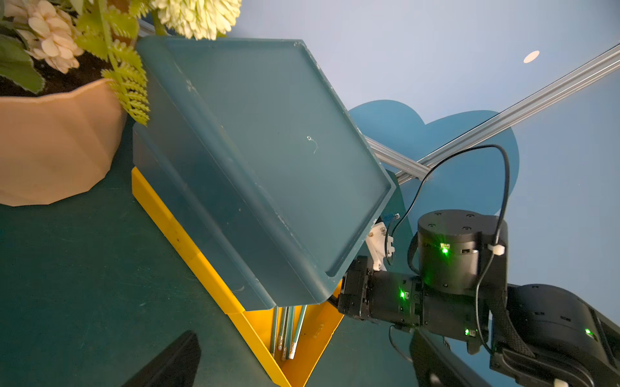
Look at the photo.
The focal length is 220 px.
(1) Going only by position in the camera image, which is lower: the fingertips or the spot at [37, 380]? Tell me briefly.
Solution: The spot at [37, 380] is lower in the camera image.
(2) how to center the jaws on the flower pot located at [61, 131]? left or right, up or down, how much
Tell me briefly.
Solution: I'd say 18.2cm to the left and 5.6cm up.
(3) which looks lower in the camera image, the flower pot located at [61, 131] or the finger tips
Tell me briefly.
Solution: The finger tips are lower in the camera image.
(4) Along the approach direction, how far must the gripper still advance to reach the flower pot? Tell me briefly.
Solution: Estimated 10.1cm.
